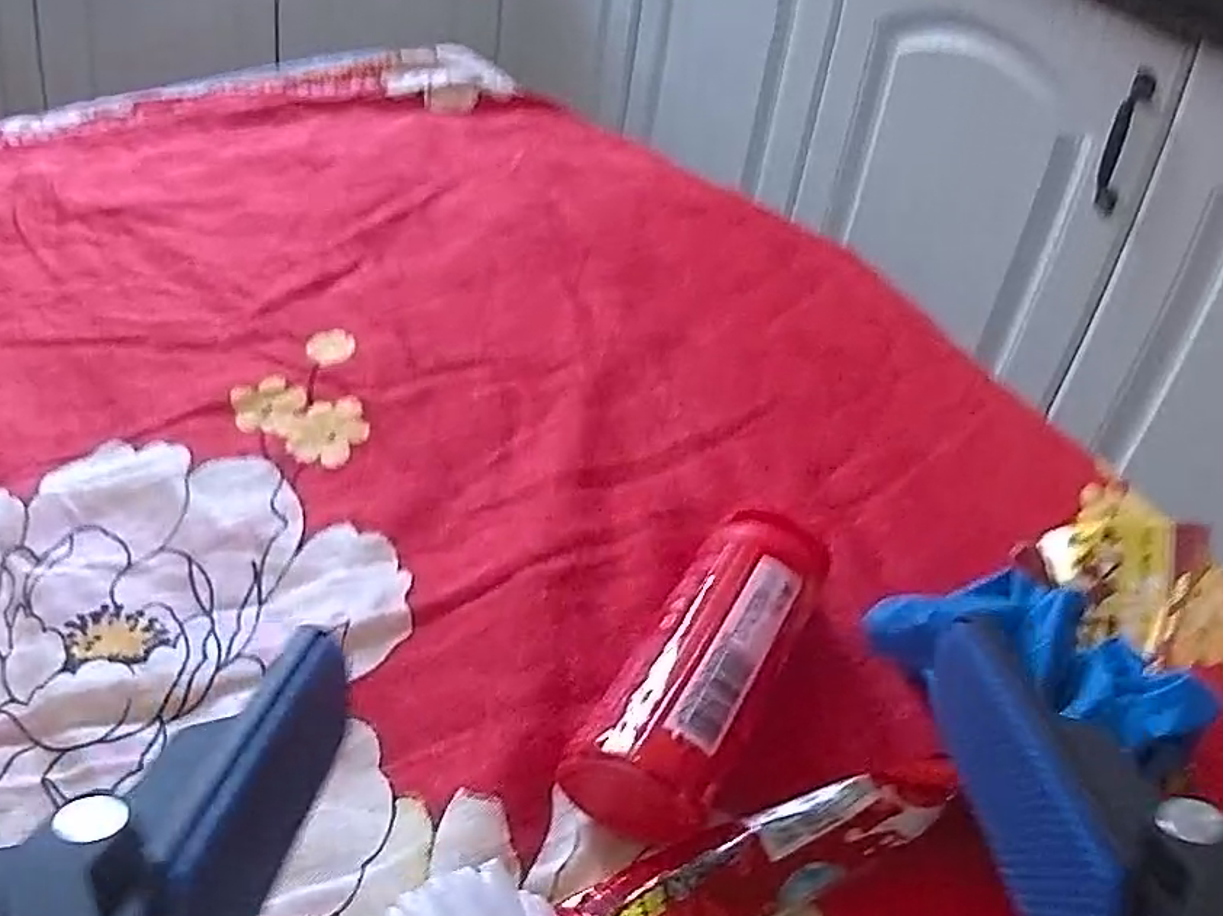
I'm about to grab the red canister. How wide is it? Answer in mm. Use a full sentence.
To grasp the red canister, the gripper must open about 30 mm.
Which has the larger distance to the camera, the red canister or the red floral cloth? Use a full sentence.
Between the red canister and the red floral cloth, the more distant from the lens is the red floral cloth.
